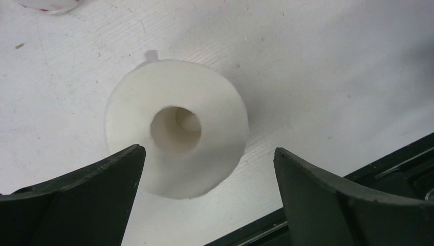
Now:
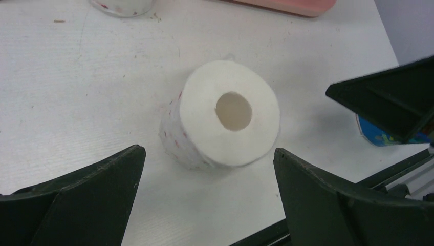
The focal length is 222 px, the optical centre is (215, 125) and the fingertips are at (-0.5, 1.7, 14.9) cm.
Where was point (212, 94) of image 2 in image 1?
[139, 121]
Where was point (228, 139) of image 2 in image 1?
[175, 168]
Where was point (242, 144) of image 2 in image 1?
[194, 169]
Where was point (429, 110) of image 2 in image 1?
out of view
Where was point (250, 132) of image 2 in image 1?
[203, 152]
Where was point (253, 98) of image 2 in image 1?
[197, 103]
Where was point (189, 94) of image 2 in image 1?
[113, 131]
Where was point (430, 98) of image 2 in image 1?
out of view
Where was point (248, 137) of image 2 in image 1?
[202, 159]
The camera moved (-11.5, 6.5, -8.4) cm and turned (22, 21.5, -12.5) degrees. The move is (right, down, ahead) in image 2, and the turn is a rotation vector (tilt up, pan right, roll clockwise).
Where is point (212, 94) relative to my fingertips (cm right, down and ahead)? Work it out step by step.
Same point in image 1: (139, 121)
Lens distortion: small
Corrected for the turn = (139, 121) rotated by (-22, -21.5, 12.5) degrees = (9, 187)
Disparity in x = 9 - 212 = -203 px
Pixels from centre = 9 - 215 = -206 px
Depth = (focal length × move right - pixels from centre × move ahead) / disparity = (222 × (-11.5) - (-206) × (-8.4)) / (-203) = (-2553 - 1730.4) / (-203) = -4283.4 / (-203) = 21.1 cm
Right of the camera = (x - centre x) × depth / focal length = (212 - 215) × 21.1 / 222 = -0.3 cm
Down from the camera = (y - centre y) × depth / focal length = (94 - 125) × 21.1 / 222 = -2.9 cm
From the fingertips = (right, down, depth) - fingertips = (-0.3, -2.9, 21.1) - (-0.5, 1.7, 14.9) = (0.2, -4.6, 6.2) cm
Between the fingers? no
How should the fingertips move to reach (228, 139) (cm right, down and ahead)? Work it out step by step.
Same point in image 1: (175, 168)
Lens distortion: small
Corrected for the turn = (175, 168) rotated by (-22, -21.5, 12.5) degrees = (36, 262)
Disparity in x = 36 - 228 = -192 px
Pixels from centre = 36 - 215 = -179 px
Depth = (focal length × move right - pixels from centre × move ahead) / disparity = (222 × (-11.5) - (-179) × (-8.4)) / (-192) = (-2553 - 1503.6) / (-192) = -4056.6 / (-192) = 21.1 cm
Right of the camera = (x - centre x) × depth / focal length = (228 - 215) × 21.1 / 222 = 1.2 cm
Down from the camera = (y - centre y) × depth / focal length = (139 - 125) × 21.1 / 222 = 1.3 cm
From the fingertips = (right, down, depth) - fingertips = (1.2, 1.3, 21.1) - (-0.5, 1.7, 14.9) = (1.7, -0.4, 6.2) cm
Between the fingers? no
